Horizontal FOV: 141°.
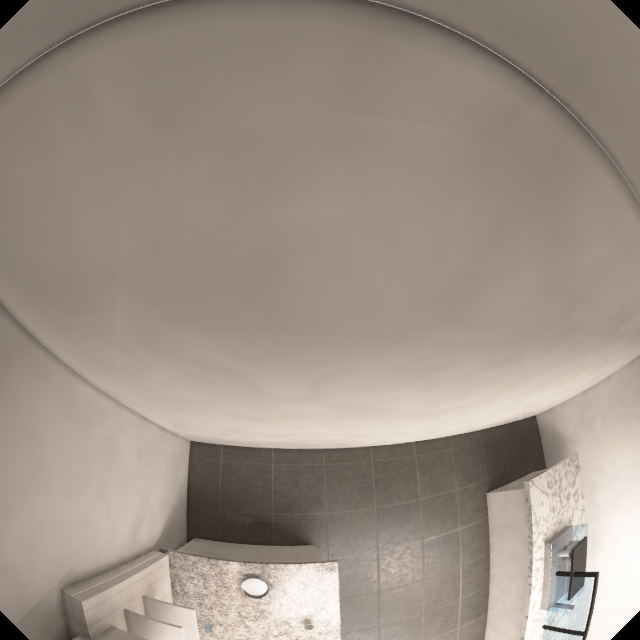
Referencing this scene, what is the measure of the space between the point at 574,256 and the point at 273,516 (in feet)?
10.50

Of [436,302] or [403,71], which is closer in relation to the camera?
[403,71]

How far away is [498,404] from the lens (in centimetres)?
163.3

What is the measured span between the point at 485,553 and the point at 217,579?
3.50 m

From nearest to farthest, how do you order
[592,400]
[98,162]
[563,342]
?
[98,162], [563,342], [592,400]

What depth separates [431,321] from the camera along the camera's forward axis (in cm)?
58.4

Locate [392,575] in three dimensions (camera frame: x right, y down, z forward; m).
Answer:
(0.867, 3.057, 1.954)

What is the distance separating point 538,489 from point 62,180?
4.10 meters

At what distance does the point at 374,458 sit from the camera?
283.9 cm

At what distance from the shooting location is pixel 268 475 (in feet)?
8.38

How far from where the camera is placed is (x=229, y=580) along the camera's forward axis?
48.08 inches

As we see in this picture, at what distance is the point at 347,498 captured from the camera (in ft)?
8.27

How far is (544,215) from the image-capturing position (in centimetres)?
31.2

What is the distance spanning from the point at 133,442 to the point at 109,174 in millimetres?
1859

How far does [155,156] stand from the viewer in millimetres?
239

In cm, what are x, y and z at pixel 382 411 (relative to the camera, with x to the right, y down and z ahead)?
(33.6, 49.2, 131.6)

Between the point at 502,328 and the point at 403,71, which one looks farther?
the point at 502,328

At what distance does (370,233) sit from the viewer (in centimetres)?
37.3

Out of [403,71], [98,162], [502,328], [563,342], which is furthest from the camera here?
[563,342]

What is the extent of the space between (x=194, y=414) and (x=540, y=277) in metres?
1.68

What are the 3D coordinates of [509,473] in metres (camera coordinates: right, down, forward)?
(2.958, 2.396, 2.803)

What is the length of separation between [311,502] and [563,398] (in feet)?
12.23

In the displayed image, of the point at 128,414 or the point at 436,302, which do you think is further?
the point at 128,414
